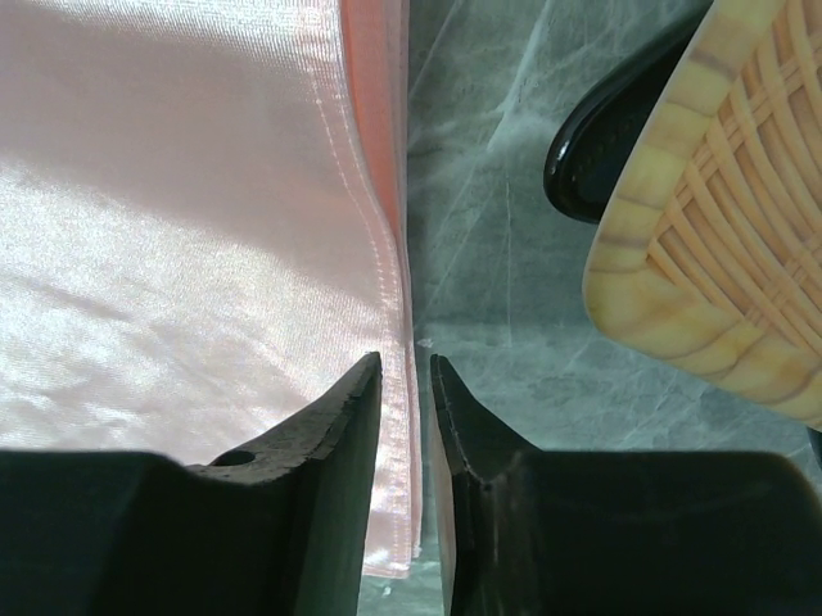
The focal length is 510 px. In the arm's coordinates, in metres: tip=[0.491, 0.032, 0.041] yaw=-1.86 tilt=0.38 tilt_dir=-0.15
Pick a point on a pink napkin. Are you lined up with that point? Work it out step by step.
Pink napkin: at (203, 262)
Spot straight below the gripper: (408, 333)
Error right in the image ≈ -0.066 m
Error up in the image ≈ 0.023 m
Image right, in the arm's axes = (cos(yaw), sin(yaw)) = (cos(-1.86), sin(-1.86)) = (-0.285, -0.958)
Image up, in the arm's axes = (-sin(yaw), cos(yaw)) = (0.958, -0.285)
Move = error right × image right + error up × image up = -0.066 × (-0.285, -0.958) + 0.023 × (0.958, -0.285) = (0.041, 0.057) m
New position = tip + move = (0.491, 0.032) + (0.041, 0.057) = (0.532, 0.089) m
Distance to move = √(0.041² + 0.057²) = 0.070 m
Lined up (within 0.02 m)? 0.070 ≥ 0.02, so no
